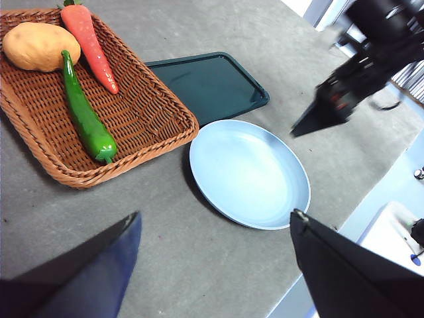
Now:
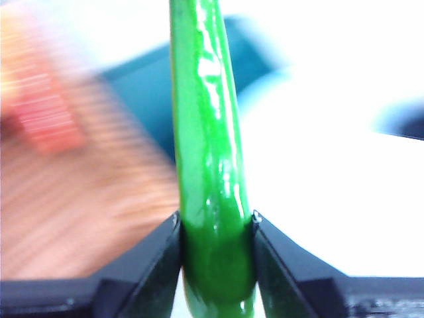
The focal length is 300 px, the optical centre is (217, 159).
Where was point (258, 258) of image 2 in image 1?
on the gripper
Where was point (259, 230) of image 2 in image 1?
on the gripper
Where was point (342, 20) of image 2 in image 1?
[307, 73]
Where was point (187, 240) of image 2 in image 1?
moved
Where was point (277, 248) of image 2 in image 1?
on the gripper
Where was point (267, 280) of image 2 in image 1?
on the gripper
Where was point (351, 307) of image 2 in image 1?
on the gripper
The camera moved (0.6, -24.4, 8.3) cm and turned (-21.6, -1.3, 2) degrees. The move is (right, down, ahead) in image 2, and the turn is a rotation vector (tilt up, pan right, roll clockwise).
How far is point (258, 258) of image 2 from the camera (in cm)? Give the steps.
Same point in image 1: it moves with the camera, so can't triangulate
Depth by eye ≈ 11.2 cm
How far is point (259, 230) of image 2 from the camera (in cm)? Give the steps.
Same point in image 1: it moves with the camera, so can't triangulate
Depth by eye ≈ 11.0 cm
